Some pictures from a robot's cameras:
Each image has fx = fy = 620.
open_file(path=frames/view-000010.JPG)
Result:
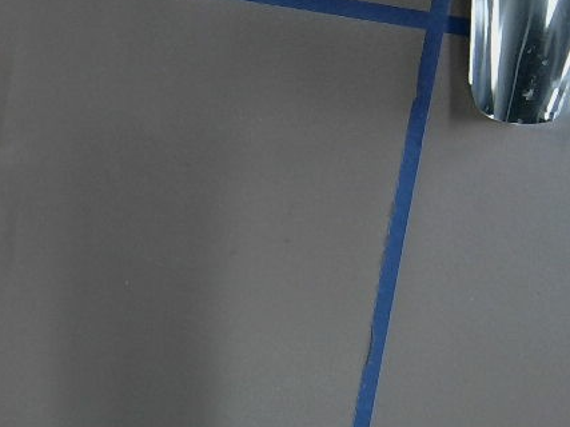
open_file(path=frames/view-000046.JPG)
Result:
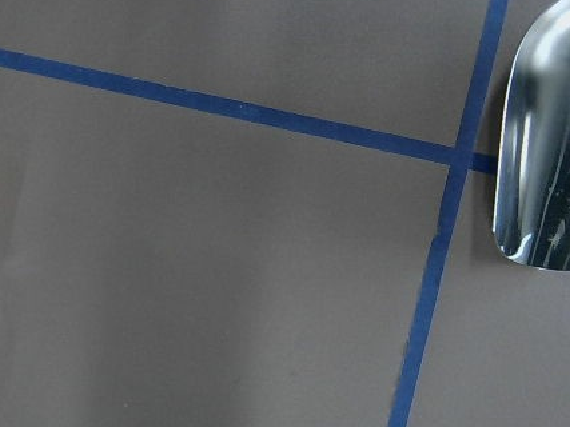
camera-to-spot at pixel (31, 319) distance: 35 cm
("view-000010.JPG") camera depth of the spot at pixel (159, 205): 36 cm
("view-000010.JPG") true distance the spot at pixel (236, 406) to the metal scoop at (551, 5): 28 cm
